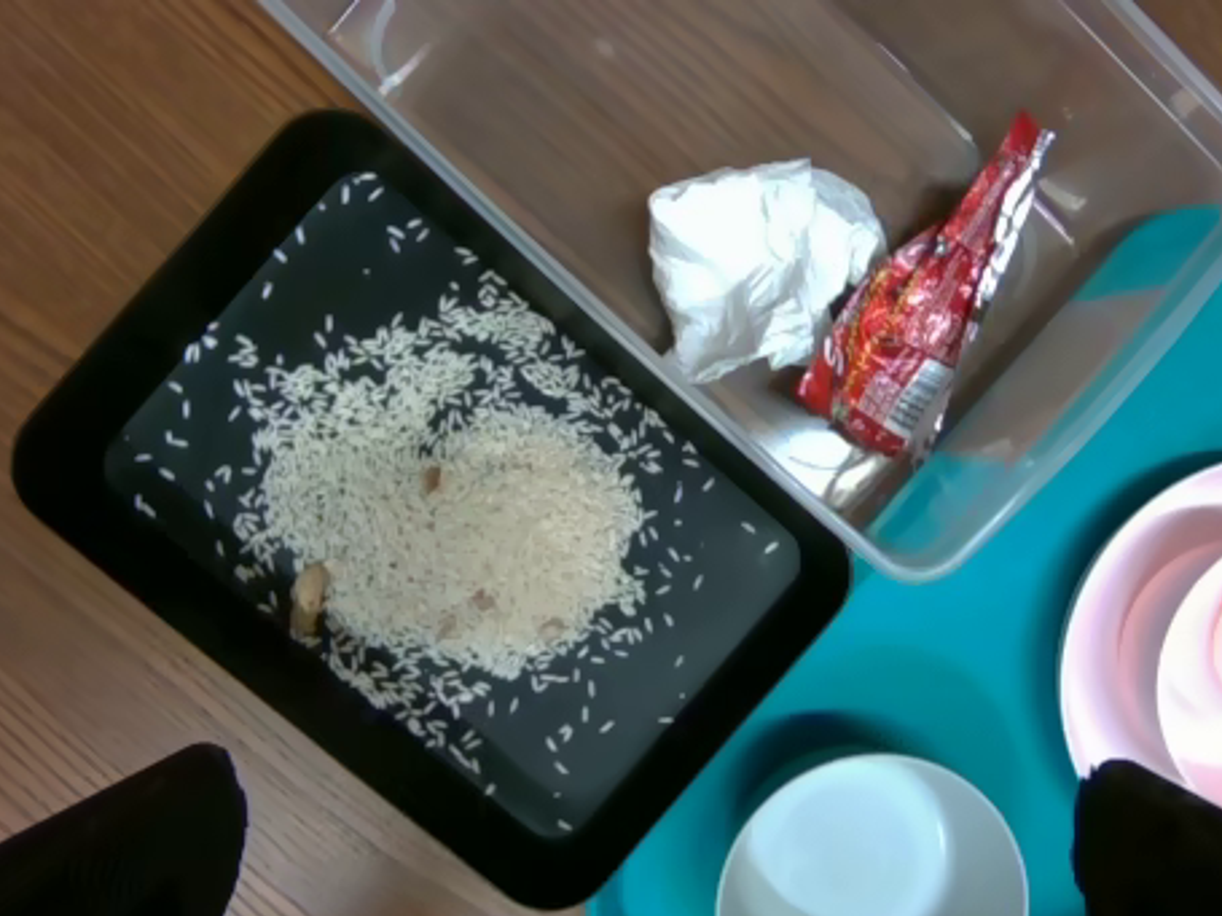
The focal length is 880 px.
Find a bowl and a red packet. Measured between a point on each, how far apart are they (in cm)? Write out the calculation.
Bowl: at (871, 866), depth ≈ 37.1 cm
Red packet: at (930, 307), depth ≈ 33.9 cm
Gap in the image plane ≈ 23.2 cm
Depth gap = 37.1 − 33.9 = 3.2 cm
Straight-line distance = √(gap in the image plane² + depth gap²) = √(23.2² + 3.2²) = 23.4 cm
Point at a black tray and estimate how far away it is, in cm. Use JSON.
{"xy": [98, 428], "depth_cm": 33.8}
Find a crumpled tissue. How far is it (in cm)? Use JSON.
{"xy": [742, 256], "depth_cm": 31.7}
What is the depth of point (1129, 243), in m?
0.35
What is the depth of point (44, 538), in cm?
35.0
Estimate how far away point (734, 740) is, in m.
0.37
